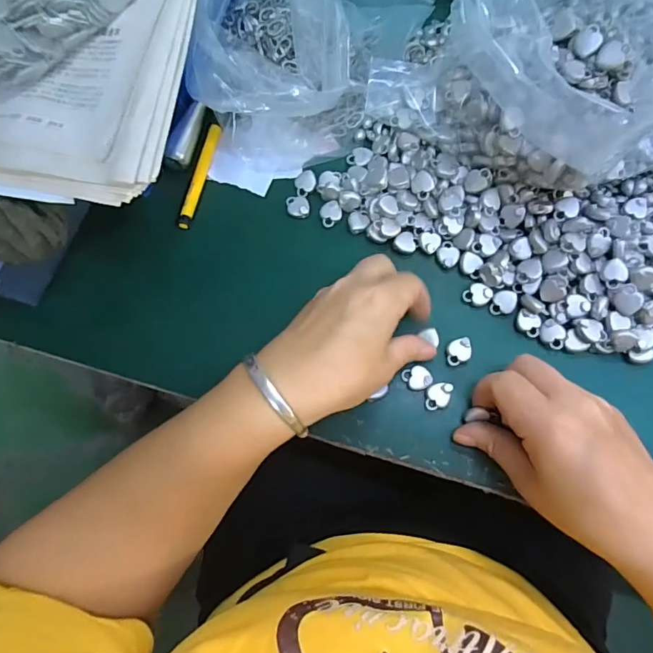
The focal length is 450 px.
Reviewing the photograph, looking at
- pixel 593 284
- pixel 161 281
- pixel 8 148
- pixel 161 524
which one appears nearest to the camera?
pixel 161 524

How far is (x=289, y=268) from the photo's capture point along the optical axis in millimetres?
340

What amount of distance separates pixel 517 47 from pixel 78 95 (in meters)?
0.28

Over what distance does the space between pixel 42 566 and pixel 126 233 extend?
22.8 cm

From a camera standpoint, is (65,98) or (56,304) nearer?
(65,98)

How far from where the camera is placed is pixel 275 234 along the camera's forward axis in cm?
34.5

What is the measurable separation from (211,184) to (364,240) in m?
0.13

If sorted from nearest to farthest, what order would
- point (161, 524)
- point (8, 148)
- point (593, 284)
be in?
point (161, 524) → point (8, 148) → point (593, 284)

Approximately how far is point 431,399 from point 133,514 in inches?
7.30

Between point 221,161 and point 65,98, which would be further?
point 221,161

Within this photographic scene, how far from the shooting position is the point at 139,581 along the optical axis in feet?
0.79

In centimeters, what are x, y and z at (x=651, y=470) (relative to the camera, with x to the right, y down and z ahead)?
(17.3, 7.6, 23.4)

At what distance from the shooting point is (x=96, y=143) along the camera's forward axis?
0.26m

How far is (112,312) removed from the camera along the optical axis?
343mm

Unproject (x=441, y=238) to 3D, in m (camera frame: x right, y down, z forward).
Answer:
(0.085, -0.065, 0.326)

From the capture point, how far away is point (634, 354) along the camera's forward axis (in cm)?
29.4

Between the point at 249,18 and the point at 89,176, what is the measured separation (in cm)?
19.8

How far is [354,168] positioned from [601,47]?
180 millimetres

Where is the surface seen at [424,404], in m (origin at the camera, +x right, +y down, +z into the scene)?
(0.067, 0.052, 0.302)

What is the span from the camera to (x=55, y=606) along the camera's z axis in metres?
0.22

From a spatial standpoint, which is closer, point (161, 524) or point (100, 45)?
point (161, 524)

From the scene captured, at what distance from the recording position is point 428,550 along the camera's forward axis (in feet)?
1.02

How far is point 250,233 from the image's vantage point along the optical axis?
13.62 inches
